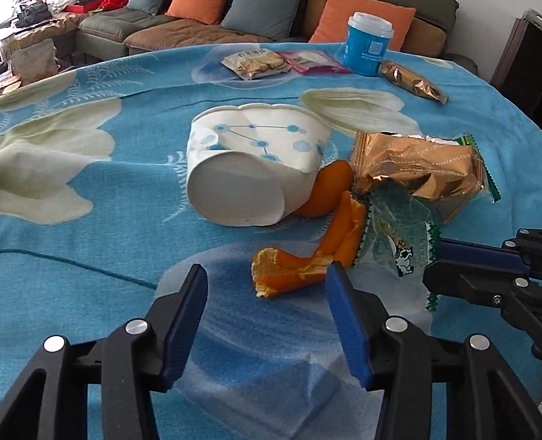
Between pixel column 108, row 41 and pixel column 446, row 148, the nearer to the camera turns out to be pixel column 446, row 148.
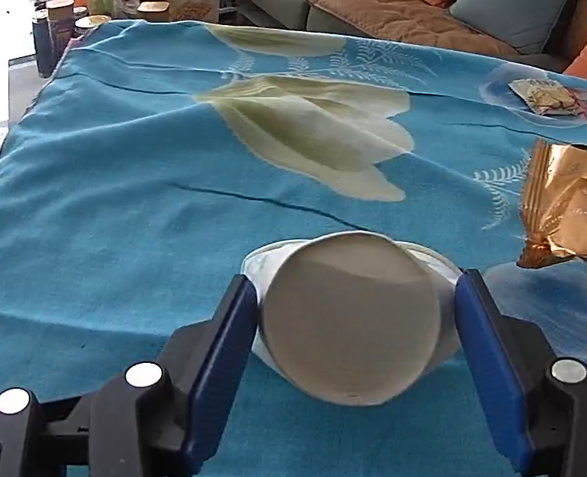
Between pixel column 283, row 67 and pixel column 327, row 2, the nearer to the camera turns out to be pixel column 283, row 67.
